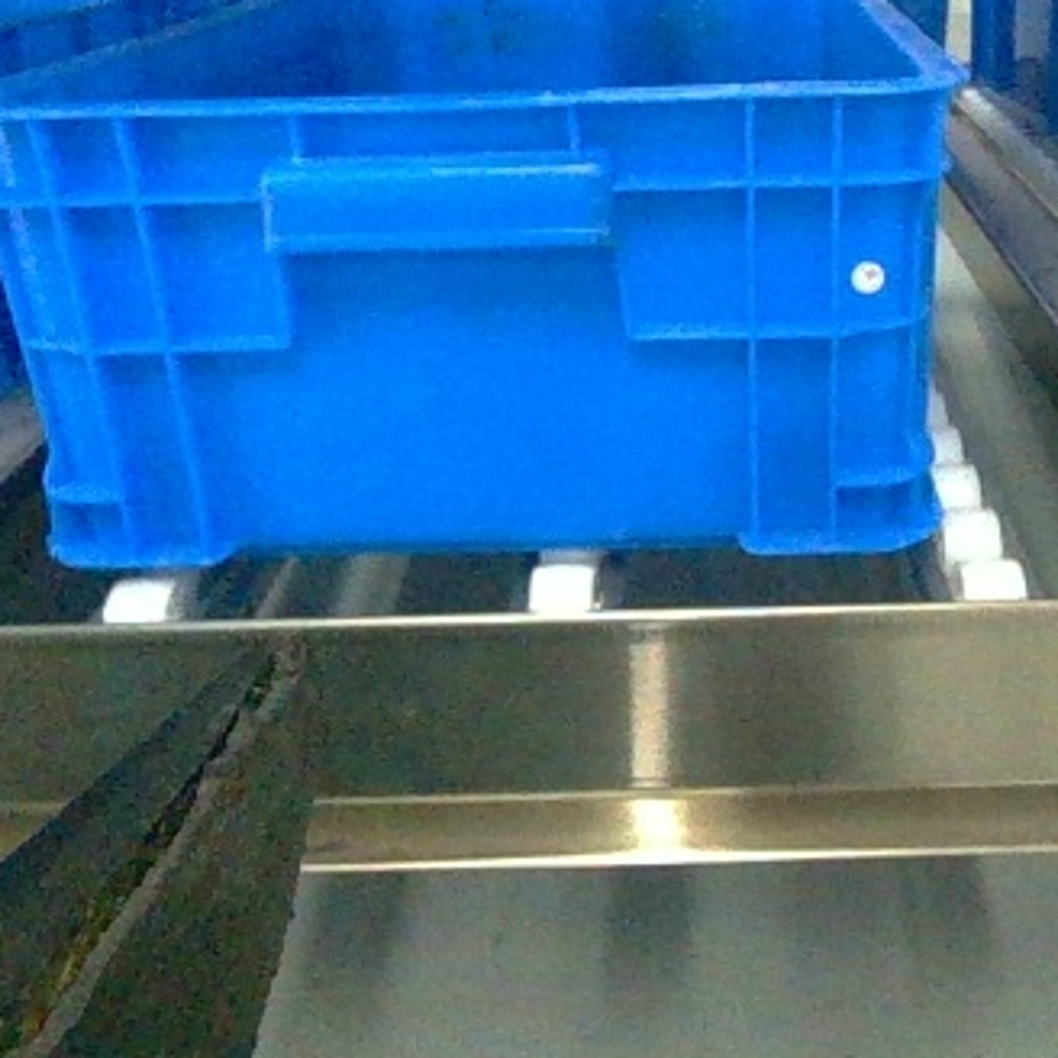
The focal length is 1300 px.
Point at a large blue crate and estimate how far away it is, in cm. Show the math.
Pixel: (443, 253)
Opposite edges: (4, 273), (933, 254)
Apparent size = √((933 − 4)² + (273 − 254)²) = 929 px
True size ≈ 29.5 cm
Distance from the camera = focal length × true size ÷ apparent size = 1300 × 29.5 ÷ 929 = 41.3 cm
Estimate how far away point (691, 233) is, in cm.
39.4
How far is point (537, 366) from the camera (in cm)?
41.8
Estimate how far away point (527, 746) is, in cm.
40.8
